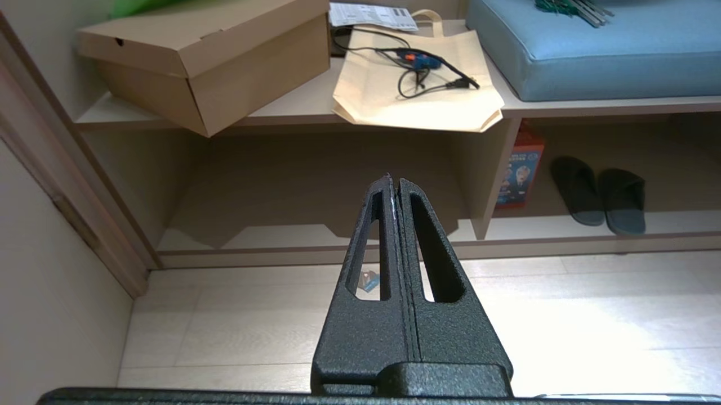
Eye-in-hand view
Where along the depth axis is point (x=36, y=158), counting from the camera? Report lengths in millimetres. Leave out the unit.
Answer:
633
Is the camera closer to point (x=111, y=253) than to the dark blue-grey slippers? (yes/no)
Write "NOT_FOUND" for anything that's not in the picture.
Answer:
Yes.
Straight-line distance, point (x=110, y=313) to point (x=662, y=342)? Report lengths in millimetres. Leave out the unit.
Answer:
1192
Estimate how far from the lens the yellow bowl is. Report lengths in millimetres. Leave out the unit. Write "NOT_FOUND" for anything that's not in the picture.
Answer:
NOT_FOUND
